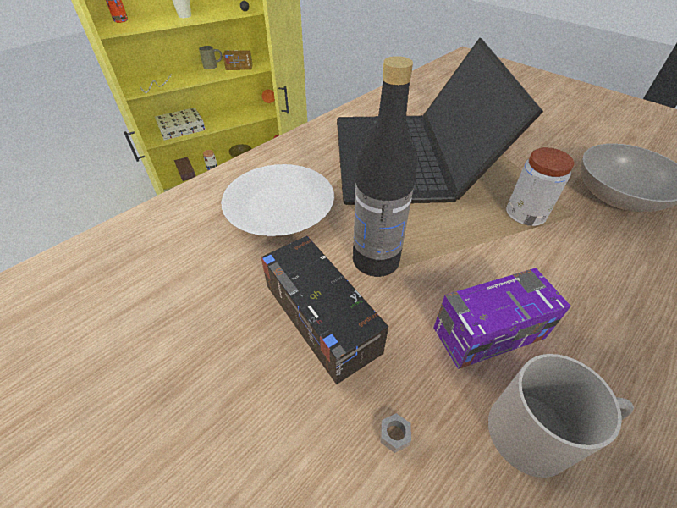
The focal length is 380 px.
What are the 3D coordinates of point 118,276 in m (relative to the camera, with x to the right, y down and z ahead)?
(-0.339, 0.034, 0.585)

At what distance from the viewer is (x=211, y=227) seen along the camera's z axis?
2.163 ft

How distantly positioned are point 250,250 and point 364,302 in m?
0.242

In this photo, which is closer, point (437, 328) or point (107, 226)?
point (437, 328)

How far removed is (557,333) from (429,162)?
1.326 ft

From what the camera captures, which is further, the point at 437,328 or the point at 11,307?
the point at 11,307

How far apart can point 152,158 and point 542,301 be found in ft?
7.344

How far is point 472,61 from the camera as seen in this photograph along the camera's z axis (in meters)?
0.781

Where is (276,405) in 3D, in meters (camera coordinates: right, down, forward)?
(-0.074, 0.180, 0.451)

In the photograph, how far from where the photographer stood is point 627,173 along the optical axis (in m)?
0.746

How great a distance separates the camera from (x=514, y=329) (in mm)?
449

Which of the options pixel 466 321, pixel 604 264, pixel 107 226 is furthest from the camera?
pixel 107 226

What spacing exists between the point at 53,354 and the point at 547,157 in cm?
76.0

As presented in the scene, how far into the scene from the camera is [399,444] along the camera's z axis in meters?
0.407

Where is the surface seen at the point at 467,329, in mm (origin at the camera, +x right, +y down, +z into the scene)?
(148, 87, 435)

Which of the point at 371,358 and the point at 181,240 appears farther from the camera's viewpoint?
the point at 181,240

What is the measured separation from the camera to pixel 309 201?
0.702m

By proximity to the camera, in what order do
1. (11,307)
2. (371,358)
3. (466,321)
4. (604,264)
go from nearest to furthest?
(466,321), (371,358), (11,307), (604,264)

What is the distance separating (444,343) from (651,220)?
0.483 m

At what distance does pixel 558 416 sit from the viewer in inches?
17.28

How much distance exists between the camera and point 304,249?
0.530 meters

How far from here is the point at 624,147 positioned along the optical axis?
2.421 feet

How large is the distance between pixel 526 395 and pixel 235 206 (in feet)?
1.741
